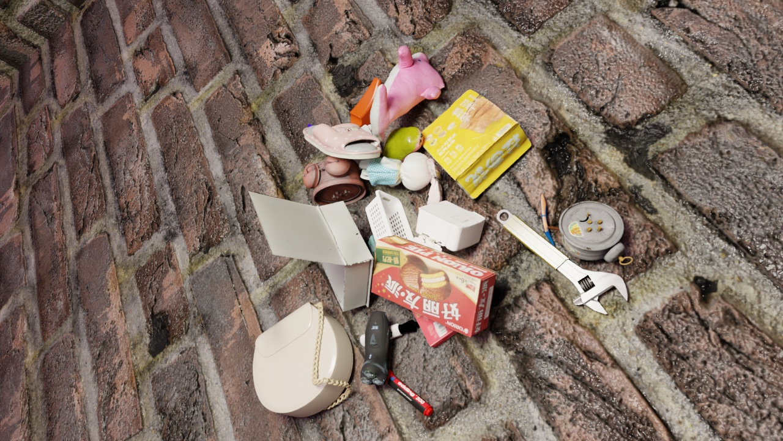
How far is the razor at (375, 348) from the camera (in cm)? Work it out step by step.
Edge pixels: (376, 310), (374, 384)
Actual size across the line of sight ≈ 14.2 cm
Size in the image = √((376 − 374)² + (384 − 310)²) = 74 px
Focal length ≈ 560 px
Depth = focal length × actual size / size in the image = 560 × 14.2 / 74 = 107.5 cm
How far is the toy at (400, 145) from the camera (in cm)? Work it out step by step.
Edge pixels: (384, 144), (422, 144)
Actual size across the line of sight ≈ 8.4 cm
Size in the image = 422 − 384 = 38 px
Depth = focal length × actual size / size in the image = 560 × 8.4 / 38 = 123.8 cm
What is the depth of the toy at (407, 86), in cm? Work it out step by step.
Edge pixels: (426, 55), (380, 138)
Actual size across the line of sight ≈ 20.9 cm
Size in the image = √((426 − 380)² + (138 − 55)²) = 95 px
Depth = focal length × actual size / size in the image = 560 × 20.9 / 95 = 123.2 cm
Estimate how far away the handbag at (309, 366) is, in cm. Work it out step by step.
Edge pixels: (307, 302), (307, 416)
Actual size across the line of sight ≈ 23.5 cm
Size in the image = 416 − 302 = 114 px
Depth = focal length × actual size / size in the image = 560 × 23.5 / 114 = 115.4 cm
